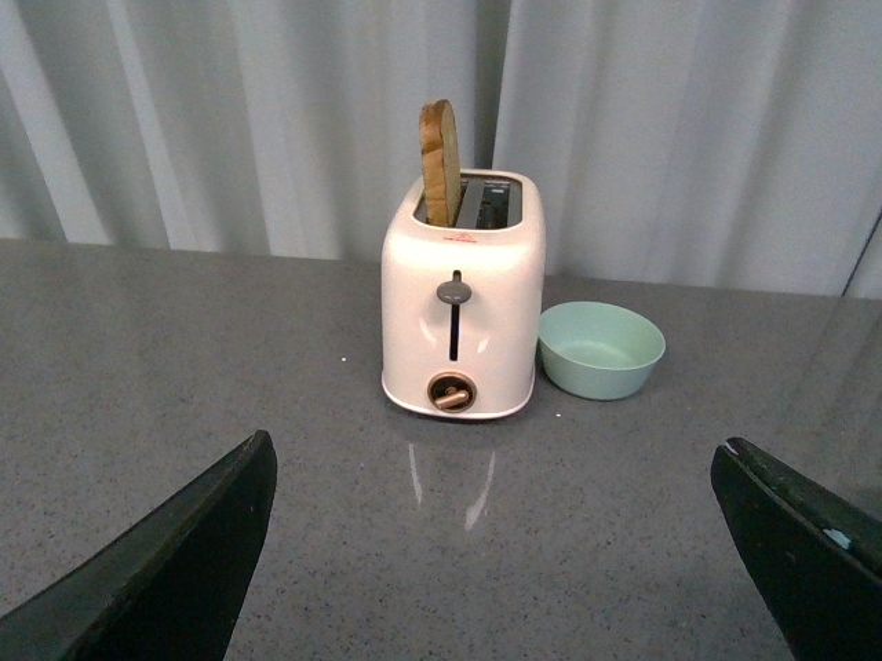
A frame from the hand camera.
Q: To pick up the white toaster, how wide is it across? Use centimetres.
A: 12.1 cm.
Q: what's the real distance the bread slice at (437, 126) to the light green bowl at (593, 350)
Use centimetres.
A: 28.5 cm.
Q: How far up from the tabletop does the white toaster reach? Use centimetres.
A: 16.7 cm.
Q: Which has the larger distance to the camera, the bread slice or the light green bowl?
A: The light green bowl.
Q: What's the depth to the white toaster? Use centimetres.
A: 40.0 cm.
